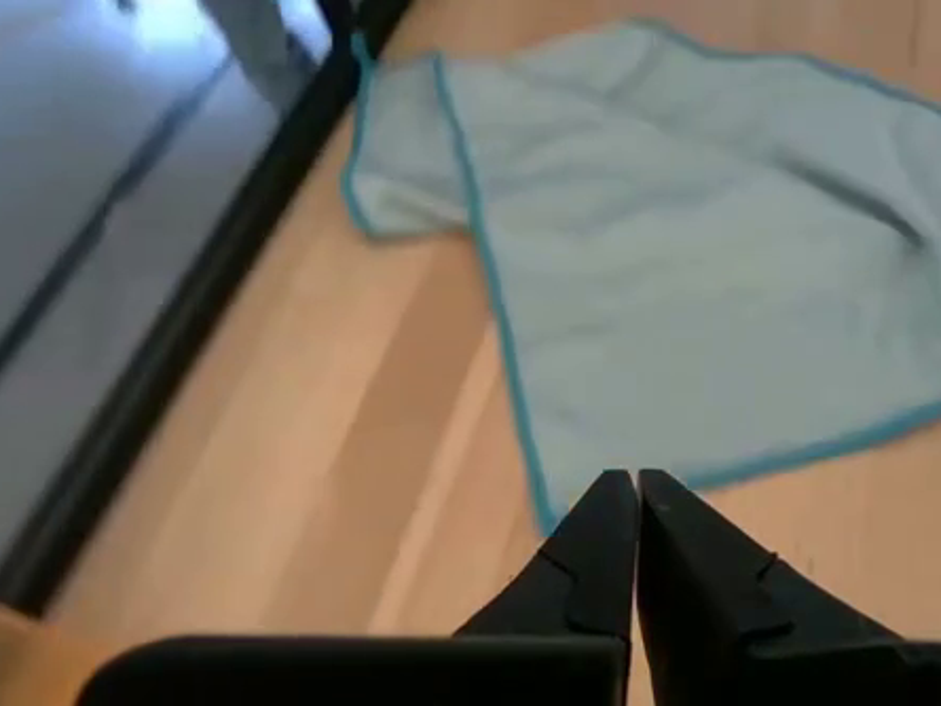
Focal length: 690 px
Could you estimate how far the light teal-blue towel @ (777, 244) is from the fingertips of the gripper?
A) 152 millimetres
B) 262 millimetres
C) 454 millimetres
B
